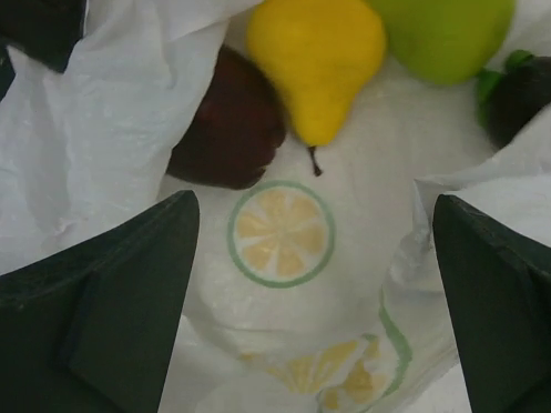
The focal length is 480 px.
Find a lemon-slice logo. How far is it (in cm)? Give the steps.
Position in the image: (282, 233)
Edge pixels: (281, 181), (281, 286)
Size in pixels = 286 − 181 = 105 px
Real size ≈ 6.5 cm
Depth = focal length × real size / size in pixels = 480 × 6.5 / 105 = 29.7 cm
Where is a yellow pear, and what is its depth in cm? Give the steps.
Position in the image: (317, 52)
Edge pixels: (251, 17), (360, 89)
Size in pixels = √((360 − 251)² + (89 − 17)²) = 131 px
Real size ≈ 7.3 cm
Depth = focal length × real size / size in pixels = 480 × 7.3 / 131 = 26.7 cm
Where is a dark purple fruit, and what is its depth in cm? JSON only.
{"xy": [529, 90], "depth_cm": 27.1}
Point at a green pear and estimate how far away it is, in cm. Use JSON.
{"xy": [440, 13], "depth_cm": 25.9}
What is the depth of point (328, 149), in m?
0.30
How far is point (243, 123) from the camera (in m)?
0.25
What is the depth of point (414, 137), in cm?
31.0
